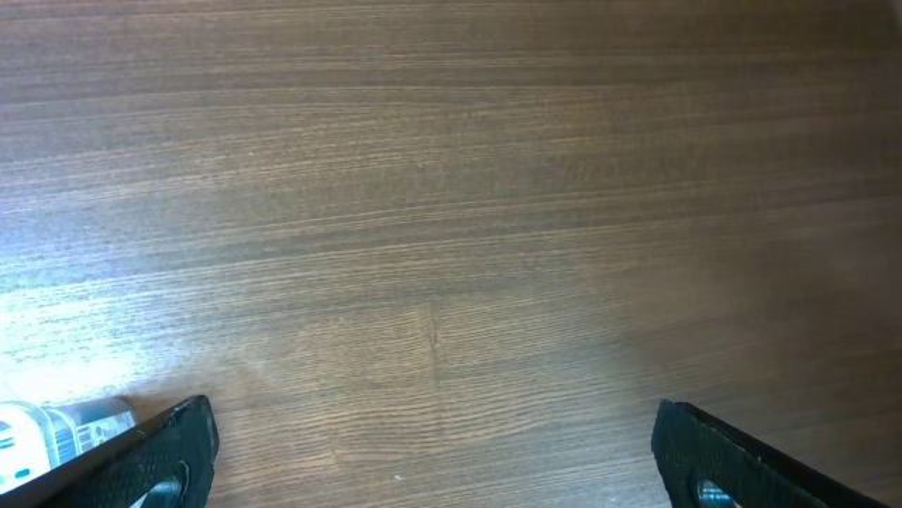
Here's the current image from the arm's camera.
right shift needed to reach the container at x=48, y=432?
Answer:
Nope.
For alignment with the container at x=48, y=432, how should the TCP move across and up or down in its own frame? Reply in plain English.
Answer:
Aligning the claw with the container at x=48, y=432 in the gripper frame takes 0.202 m left and 0.107 m down.
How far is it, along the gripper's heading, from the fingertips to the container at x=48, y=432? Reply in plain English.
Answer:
Moving straight along its axis, the tool tip reaches the level of the container at x=48, y=432 after 0.098 m.
